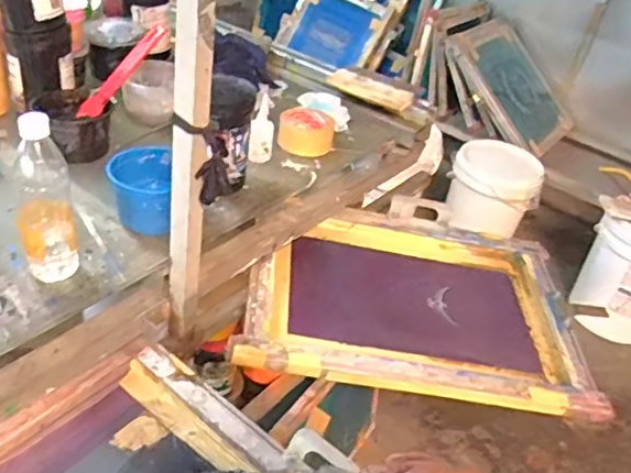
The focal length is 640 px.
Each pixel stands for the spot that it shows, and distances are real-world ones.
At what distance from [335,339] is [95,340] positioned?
1.232 ft

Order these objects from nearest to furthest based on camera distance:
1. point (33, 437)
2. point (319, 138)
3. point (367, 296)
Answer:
1. point (33, 437)
2. point (367, 296)
3. point (319, 138)

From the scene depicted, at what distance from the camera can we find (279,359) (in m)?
0.899

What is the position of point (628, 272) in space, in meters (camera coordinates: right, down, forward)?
(0.992, 0.115, 2.077)

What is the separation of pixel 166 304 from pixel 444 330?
46.9 centimetres

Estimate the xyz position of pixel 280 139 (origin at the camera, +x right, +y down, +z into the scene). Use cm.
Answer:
(-6.6, -17.9, 117.9)

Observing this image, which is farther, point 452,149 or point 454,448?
point 452,149

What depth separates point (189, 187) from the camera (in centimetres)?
75.7

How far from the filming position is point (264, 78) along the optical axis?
1363mm

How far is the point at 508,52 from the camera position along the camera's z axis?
8.577ft

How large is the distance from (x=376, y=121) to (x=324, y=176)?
0.204 metres

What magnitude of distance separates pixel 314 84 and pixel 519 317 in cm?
65.5

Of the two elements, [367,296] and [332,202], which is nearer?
[367,296]

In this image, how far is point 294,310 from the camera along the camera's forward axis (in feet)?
3.401

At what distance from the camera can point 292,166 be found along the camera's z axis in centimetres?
111.9

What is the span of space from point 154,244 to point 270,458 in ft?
1.107

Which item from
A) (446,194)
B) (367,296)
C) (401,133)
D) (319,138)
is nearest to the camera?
(367,296)

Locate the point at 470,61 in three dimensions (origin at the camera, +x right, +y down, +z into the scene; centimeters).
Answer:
(58.9, -66.7, 248.4)

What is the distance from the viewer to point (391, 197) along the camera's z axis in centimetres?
123.9

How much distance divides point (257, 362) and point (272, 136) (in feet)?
1.334

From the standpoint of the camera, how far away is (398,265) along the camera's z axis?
113.1cm

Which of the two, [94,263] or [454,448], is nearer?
[94,263]

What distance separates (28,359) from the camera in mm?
755
